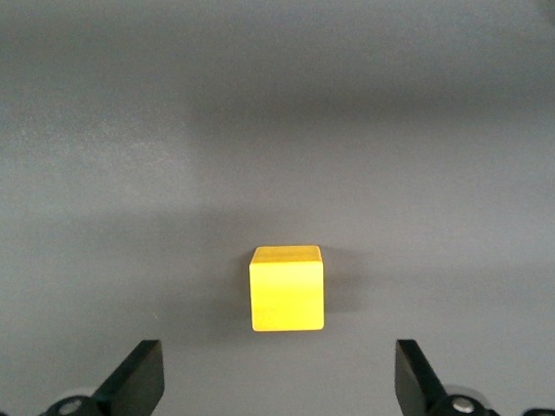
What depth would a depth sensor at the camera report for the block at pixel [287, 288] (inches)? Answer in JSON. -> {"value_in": 10.6}
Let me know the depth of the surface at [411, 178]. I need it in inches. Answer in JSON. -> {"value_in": 12.0}
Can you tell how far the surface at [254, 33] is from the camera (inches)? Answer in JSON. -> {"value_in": 11.6}
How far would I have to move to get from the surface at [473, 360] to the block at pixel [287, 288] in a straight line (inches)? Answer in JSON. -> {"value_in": 7.3}
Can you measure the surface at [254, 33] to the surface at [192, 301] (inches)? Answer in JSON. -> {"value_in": 8.5}
